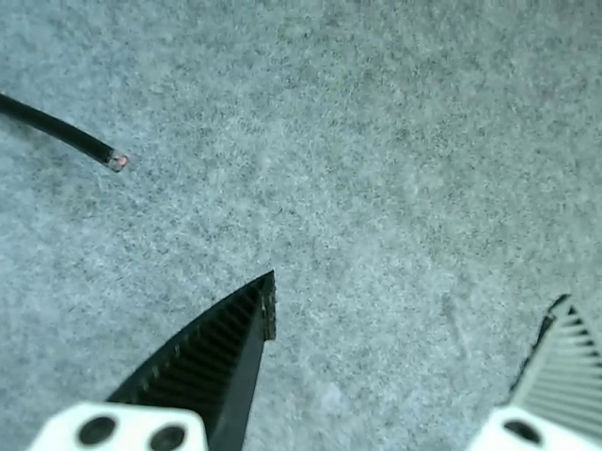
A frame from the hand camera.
depth reading for the spot at pixel (177, 351) = 9.4 centimetres
depth at the spot at pixel (441, 215) = 17.7 centimetres
straight-line distance the spot at pixel (198, 271) to the spot at pixel (61, 244) = 4.4 centimetres
measured depth of the spot at pixel (466, 151) = 17.7 centimetres
nearer to lens (the spot at pixel (198, 271) / the spot at pixel (388, 370)) = the spot at pixel (198, 271)
the spot at pixel (61, 244) z-depth = 13.9 centimetres
